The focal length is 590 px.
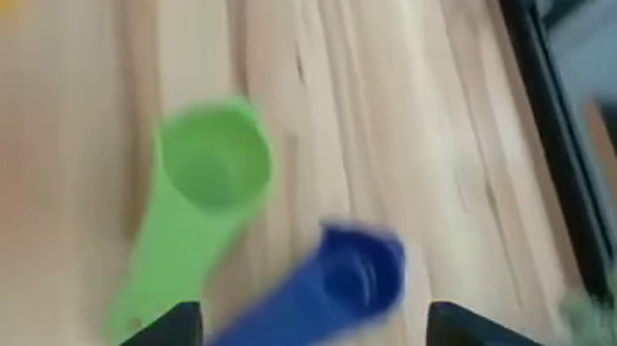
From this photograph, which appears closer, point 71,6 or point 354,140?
point 71,6

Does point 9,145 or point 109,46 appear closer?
point 9,145

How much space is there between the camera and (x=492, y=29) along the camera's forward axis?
20.07 inches

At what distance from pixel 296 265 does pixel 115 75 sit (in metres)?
0.147

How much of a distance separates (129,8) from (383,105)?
6.95 inches

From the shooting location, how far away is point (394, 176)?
1.271 ft

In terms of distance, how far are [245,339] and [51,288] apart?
0.309 feet

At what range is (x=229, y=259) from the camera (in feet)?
1.010

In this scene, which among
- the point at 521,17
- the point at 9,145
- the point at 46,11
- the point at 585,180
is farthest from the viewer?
the point at 521,17

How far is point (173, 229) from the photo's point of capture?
10.71 inches

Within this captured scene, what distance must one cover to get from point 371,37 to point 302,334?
0.777 feet

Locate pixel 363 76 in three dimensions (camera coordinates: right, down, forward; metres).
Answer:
(0.037, -0.065, 0.416)

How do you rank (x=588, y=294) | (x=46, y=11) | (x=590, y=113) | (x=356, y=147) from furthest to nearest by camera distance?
(x=590, y=113), (x=588, y=294), (x=356, y=147), (x=46, y=11)

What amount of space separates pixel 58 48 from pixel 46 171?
0.076 m

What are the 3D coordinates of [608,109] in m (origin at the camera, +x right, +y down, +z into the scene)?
(1.009, -0.210, 2.078)

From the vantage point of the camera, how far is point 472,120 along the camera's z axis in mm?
446

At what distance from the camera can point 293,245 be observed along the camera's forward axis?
32.9cm

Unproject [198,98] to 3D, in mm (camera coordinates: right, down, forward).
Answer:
(-65, -43, 346)

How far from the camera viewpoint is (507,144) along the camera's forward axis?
0.452 meters

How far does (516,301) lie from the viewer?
1.264ft

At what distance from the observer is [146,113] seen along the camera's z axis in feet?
1.070

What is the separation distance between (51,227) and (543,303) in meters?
0.311

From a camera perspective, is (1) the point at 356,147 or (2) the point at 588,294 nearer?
(1) the point at 356,147
